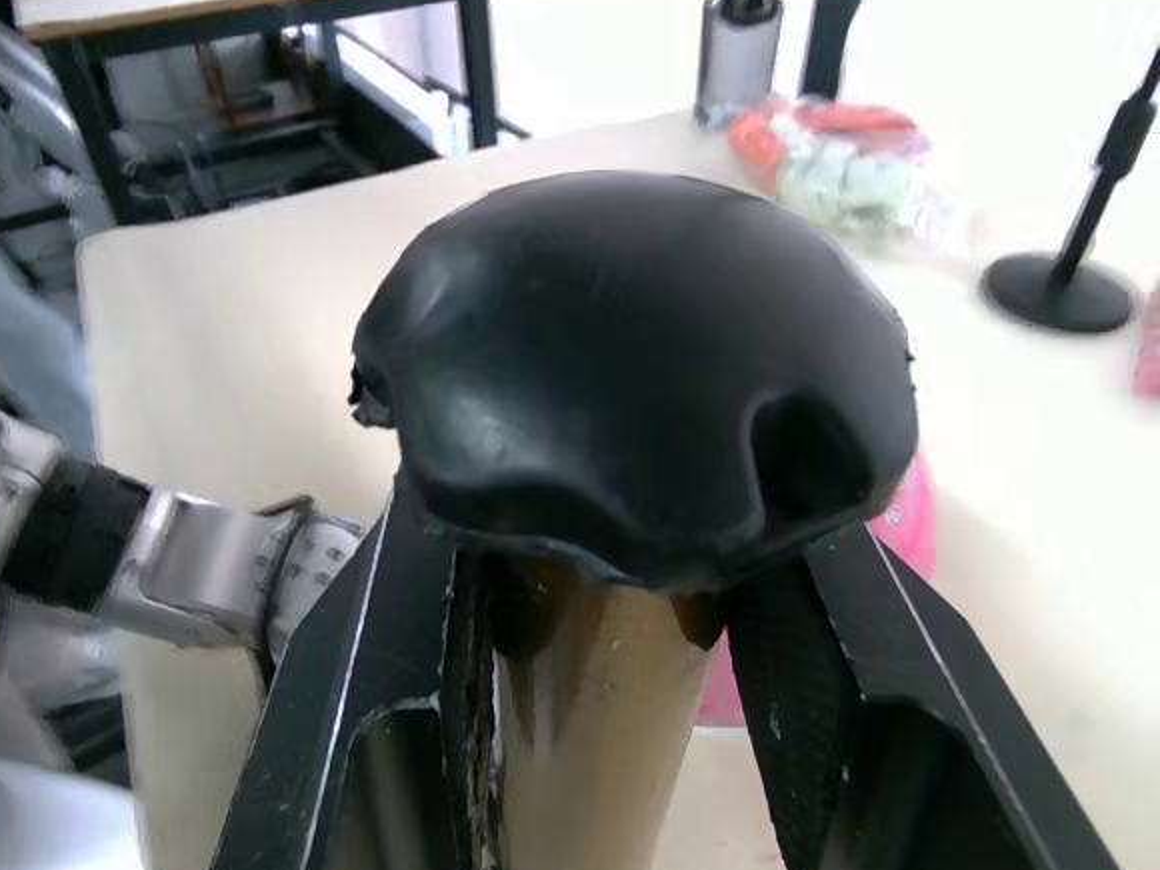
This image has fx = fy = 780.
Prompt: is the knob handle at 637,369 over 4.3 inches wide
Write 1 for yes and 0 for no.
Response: 0

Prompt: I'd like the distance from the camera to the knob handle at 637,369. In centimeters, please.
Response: Estimated at 5.7 centimeters.

